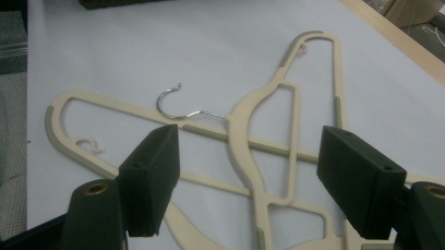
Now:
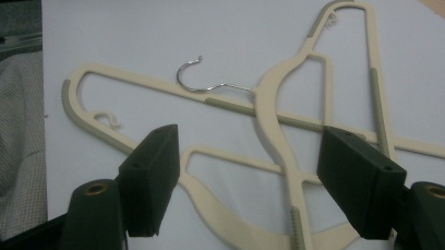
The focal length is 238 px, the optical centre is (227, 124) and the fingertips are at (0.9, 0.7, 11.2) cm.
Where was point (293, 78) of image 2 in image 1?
[265, 105]
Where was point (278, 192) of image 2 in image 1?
[246, 214]
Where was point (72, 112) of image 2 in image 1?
[55, 139]
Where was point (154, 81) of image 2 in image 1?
[135, 108]
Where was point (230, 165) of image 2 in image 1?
[203, 189]
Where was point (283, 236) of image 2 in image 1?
out of view
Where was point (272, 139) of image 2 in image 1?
[242, 163]
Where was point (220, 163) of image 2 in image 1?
[194, 186]
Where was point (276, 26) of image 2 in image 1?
[251, 56]
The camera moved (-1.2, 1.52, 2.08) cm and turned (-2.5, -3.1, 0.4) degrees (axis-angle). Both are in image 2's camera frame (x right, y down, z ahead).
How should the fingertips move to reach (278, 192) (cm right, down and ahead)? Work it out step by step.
Match in image 1: (246, 214)
Lens distortion: small
With the camera's turn undone = (246, 214) rotated by (2.5, 3.1, -0.4) degrees = (259, 203)
Shift in x = 259 - 278 = -19 px
Pixels from centre = 259 - 227 = 32 px
Depth = (focal length * move right - pixels from centre * move ahead) / shift = (238 * (-1.2) - 32 * 2.08) / (-19) = (-285.6 - 66.56) / (-19) = -352.16 / (-19) = 18.5 cm
Right of the camera = (x - centre x) * depth / focal length = (278 - 227) * 18.5 / 238 = 4.0 cm
Down from the camera = (y - centre y) * depth / focal length = (192 - 124) * 18.5 / 238 = 5.3 cm
Offset = (right, down, depth) - fingertips = (4.0, 5.3, 18.5) - (0.9, 0.7, 11.2) = (3.1, 4.6, 7.3) cm
Between the fingers? no
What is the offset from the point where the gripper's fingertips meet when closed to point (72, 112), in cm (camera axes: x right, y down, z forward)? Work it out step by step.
Match in image 1: (55, 139)
Lens distortion: small
With the camera's turn undone = (55, 139) rotated by (2.5, 3.1, -0.4) degrees = (74, 129)
Shift in y = 129 - 112 = 17 px
Pixels from centre = 129 - 124 = 5 px
Depth = (focal length * move down - pixels from centre * move ahead) / shift = (238 * 1.52 - 5 * 2.08) / 17 = (361.76 - 10.4) / 17 = 351.36 / 17 = 20.7 cm
Right of the camera = (x - centre x) * depth / focal length = (72 - 227) * 20.7 / 238 = -13.5 cm
Down from the camera = (y - centre y) * depth / focal length = (112 - 124) * 20.7 / 238 = -1.0 cm
Offset = (right, down, depth) - fingertips = (-13.5, -1.0, 20.7) - (0.9, 0.7, 11.2) = (-14.4, -1.7, 9.5) cm
Between the fingers? no
